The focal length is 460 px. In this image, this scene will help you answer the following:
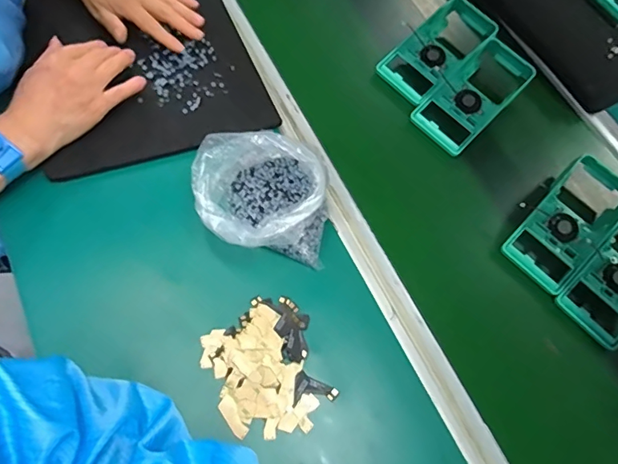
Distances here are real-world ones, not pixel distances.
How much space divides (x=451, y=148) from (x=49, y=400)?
0.497 m

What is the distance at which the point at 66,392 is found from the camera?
1.023 feet

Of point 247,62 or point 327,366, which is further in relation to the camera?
point 247,62

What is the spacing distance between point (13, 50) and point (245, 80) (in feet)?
0.764

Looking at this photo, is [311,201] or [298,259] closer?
[311,201]

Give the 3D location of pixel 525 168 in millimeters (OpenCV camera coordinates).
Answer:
(281, -82, 591)

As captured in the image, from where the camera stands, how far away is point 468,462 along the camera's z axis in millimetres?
414

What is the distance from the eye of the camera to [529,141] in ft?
2.046

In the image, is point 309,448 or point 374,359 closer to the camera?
point 309,448

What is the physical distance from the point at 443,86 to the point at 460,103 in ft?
0.112

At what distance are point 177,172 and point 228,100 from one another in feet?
0.356

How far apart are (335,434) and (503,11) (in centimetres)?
69.4

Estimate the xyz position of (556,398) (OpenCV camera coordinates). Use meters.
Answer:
(0.300, 0.202, 0.552)

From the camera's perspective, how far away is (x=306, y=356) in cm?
42.7

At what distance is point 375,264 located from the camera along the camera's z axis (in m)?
0.486

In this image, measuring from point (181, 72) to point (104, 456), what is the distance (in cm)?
40.5

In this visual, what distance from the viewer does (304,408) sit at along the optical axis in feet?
1.340

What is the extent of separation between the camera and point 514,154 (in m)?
0.606

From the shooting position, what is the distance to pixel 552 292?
51.0 centimetres

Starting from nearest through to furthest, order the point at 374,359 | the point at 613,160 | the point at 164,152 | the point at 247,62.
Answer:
1. the point at 374,359
2. the point at 164,152
3. the point at 247,62
4. the point at 613,160

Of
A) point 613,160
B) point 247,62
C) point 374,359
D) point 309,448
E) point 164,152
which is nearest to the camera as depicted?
point 309,448

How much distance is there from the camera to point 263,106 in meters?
0.535

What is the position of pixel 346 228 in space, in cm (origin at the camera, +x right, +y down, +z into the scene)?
(4.0, -0.3, 49.7)
